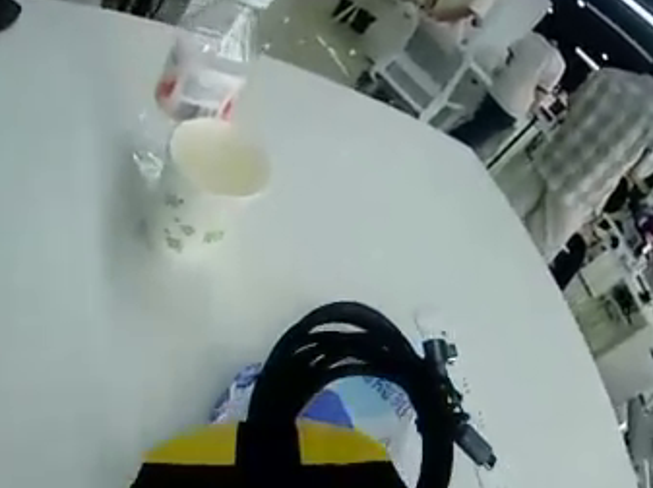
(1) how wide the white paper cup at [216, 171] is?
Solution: 5.4 centimetres
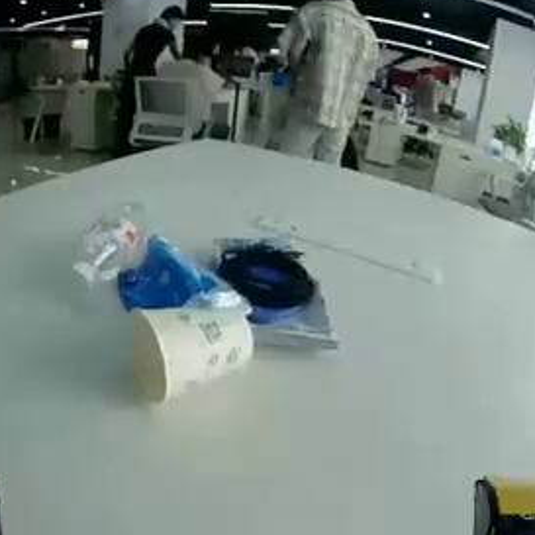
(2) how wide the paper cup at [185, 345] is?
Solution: 5.7 centimetres
